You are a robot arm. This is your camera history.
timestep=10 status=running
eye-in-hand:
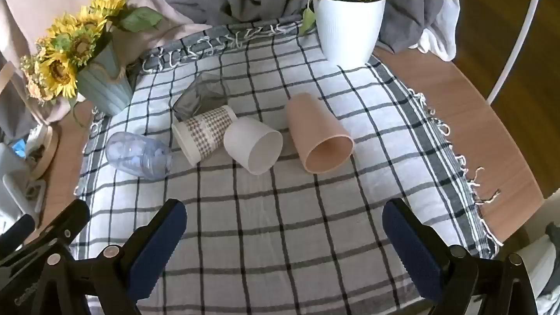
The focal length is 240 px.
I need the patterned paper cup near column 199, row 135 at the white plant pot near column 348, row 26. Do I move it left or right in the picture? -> right
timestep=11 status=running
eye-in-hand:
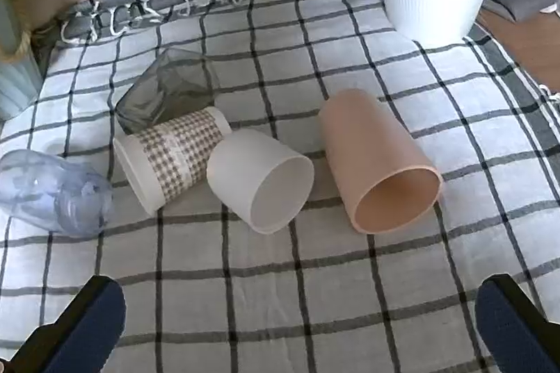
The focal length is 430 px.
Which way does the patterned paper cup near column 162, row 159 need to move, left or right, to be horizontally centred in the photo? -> right
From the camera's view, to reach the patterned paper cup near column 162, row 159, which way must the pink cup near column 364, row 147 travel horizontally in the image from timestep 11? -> left
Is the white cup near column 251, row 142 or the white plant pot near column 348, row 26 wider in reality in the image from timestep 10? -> the white plant pot
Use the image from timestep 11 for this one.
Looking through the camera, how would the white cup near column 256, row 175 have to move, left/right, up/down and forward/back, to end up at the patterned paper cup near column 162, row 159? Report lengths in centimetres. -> 8 centimetres left; 1 centimetre up; 3 centimetres forward
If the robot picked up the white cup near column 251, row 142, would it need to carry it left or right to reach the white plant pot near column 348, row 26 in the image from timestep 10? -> right
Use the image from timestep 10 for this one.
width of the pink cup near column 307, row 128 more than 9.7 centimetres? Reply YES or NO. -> NO
